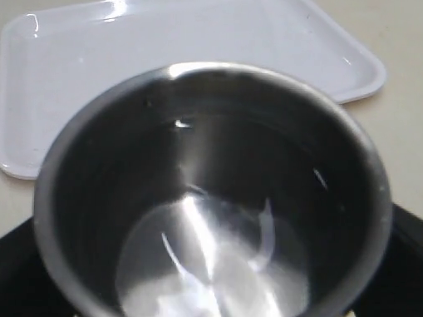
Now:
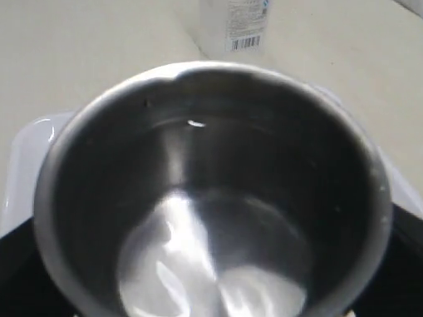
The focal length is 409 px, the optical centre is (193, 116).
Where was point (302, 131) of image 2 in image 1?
on the gripper
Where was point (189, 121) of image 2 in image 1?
moved
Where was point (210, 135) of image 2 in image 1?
moved
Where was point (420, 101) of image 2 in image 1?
out of view
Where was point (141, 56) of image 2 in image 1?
out of view
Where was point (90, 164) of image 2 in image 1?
on the gripper
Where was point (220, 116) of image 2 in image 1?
moved
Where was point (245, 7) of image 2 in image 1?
out of view
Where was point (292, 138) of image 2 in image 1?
on the gripper
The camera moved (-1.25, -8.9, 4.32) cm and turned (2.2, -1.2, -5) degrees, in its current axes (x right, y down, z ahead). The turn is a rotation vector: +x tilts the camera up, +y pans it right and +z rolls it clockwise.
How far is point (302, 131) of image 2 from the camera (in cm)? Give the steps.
Match in image 1: it moves with the camera, so can't triangulate
Depth by eye ~ 10.6 cm
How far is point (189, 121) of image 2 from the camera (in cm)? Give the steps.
Match in image 1: it moved, so can't triangulate
Depth by eye ~ 11.6 cm
